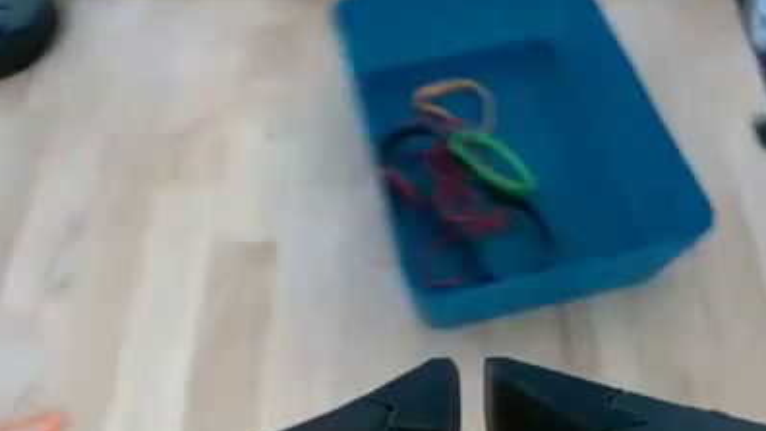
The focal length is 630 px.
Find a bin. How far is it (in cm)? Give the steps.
Location: (602, 103)
Edges: (380, 169), (649, 97)
Apparent span = √((649 − 380)² + (169 − 97)²) = 278 px
Real span ≈ 19.1 cm
Depth = focal length × real span / apparent span = 630 × 19.1 / 278 = 43.3 cm
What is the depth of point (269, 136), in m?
0.48
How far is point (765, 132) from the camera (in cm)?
45.9
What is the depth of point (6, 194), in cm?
46.3
